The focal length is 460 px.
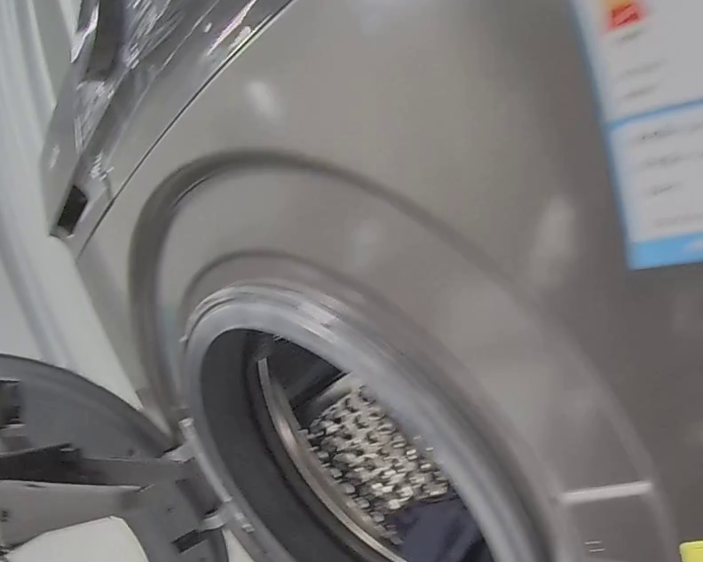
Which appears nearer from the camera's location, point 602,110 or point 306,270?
point 602,110

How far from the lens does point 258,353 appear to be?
39.4 cm

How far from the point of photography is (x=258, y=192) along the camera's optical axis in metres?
0.214

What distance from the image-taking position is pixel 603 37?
3.76 inches

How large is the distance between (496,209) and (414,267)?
43 mm

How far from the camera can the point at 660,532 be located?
0.120 meters

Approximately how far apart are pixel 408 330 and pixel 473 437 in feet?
0.168

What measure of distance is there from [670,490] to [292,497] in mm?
388

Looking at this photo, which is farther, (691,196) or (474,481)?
(474,481)

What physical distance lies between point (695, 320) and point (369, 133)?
11.3 cm

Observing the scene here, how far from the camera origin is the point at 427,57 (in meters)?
0.129

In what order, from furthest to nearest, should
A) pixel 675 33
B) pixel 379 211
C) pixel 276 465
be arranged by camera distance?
1. pixel 276 465
2. pixel 379 211
3. pixel 675 33

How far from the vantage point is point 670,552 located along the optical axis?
0.118 meters

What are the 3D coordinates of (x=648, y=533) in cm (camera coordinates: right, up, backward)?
(10.4, -8.6, -12.4)

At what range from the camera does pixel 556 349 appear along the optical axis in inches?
5.21

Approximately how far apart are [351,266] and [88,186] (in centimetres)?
25.7

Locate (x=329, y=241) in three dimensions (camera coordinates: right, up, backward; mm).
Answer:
(-9, 17, -196)

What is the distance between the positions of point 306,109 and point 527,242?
9.3cm

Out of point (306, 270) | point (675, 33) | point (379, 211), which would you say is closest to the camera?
point (675, 33)

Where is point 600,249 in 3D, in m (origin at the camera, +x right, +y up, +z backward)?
(0.065, 0.010, -0.112)

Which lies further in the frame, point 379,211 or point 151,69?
point 151,69

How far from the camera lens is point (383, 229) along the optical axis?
0.169 meters

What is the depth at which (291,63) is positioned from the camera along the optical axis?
0.165 meters
